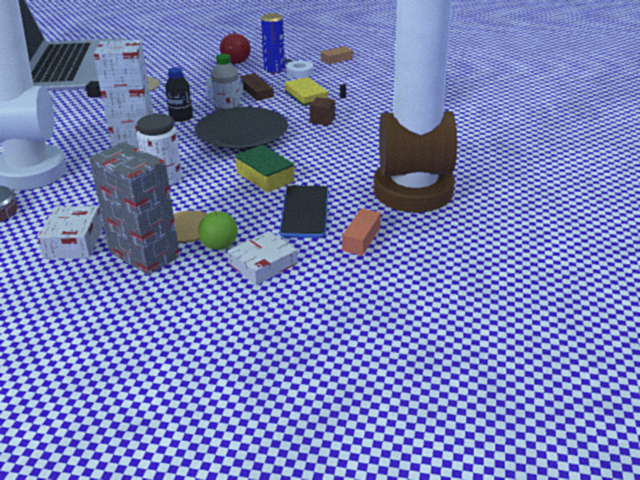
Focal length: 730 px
Quick one: depth of the sponge located at (305, 90)?
Maybe 1.64 m.
How far from the camera would you say the block located at (361, 231) is?
The depth is 1.16 m.
Pixel (347, 335) further away than pixel (382, 175)?
no
How far is the block located at (361, 231) located from the sponge located at (305, 90)?
roughly 0.59 m
Let me check the distance from pixel (54, 176) to pixel (382, 175).
I'd say 0.61 m.
